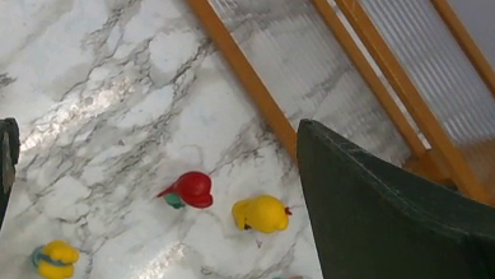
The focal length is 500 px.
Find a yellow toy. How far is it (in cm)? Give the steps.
Position in the image: (265, 214)
Edges: (261, 195), (261, 231)
Size in pixels = 231 - 195 = 36 px
Physical size ~ 3.4 cm
Depth = focal length * physical size / size in pixels = 500 * 3.4 / 36 = 47.2 cm
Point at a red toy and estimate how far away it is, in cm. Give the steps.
Position in the image: (191, 189)
Edges: (185, 172), (185, 204)
Size in pixels = 204 - 172 = 32 px
Physical size ~ 2.9 cm
Depth = focal length * physical size / size in pixels = 500 * 2.9 / 32 = 45.3 cm
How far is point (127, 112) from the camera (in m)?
0.506
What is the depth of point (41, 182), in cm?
44.7
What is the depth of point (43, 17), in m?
0.496
